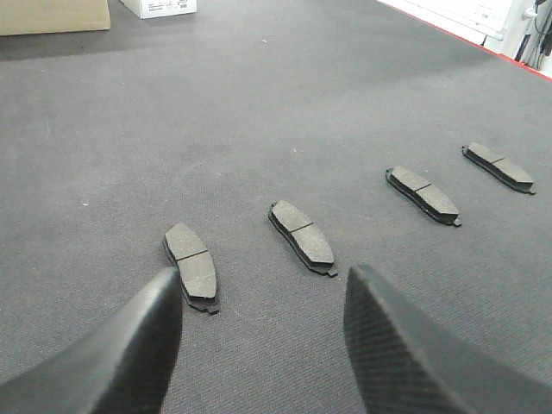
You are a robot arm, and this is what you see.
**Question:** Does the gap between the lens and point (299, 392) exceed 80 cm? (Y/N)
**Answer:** N

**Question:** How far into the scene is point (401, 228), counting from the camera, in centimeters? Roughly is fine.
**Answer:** 48 cm

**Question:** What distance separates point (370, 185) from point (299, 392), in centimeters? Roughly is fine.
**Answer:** 29 cm

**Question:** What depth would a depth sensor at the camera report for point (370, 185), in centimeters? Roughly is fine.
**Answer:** 54 cm

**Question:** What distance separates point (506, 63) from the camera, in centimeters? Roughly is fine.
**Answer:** 91 cm

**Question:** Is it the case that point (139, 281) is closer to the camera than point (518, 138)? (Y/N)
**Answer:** Y

